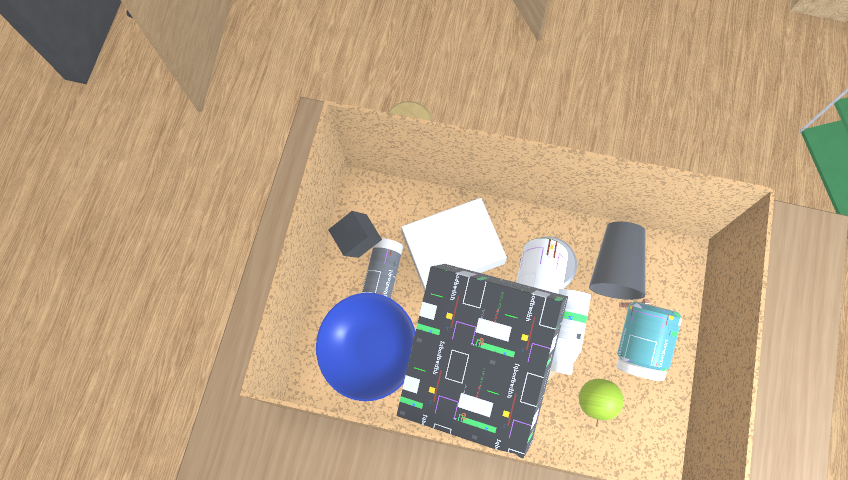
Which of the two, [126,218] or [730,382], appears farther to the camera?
[126,218]

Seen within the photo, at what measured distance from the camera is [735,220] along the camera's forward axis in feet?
3.375

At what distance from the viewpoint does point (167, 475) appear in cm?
194.3

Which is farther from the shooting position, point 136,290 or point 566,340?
point 136,290

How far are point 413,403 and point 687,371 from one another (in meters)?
0.453

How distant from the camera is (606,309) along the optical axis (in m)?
1.101

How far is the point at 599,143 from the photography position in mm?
2203

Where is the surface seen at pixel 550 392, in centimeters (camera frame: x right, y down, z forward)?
(18.8, 22.7, 106.6)

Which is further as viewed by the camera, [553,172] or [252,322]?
[252,322]

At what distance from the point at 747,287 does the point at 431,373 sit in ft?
1.407

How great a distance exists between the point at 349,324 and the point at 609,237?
408 millimetres

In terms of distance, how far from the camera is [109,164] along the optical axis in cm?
220.8

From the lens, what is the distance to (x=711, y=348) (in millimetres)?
1018

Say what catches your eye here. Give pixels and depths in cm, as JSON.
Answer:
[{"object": "bottle", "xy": [571, 331], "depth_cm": 93.7}, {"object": "bowl", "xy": [365, 346], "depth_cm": 105.1}]

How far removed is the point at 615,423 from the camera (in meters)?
1.052

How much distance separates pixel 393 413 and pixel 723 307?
1.624 feet

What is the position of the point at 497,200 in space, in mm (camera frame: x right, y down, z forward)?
(118, -64, 1154)

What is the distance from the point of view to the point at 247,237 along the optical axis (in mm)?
2133
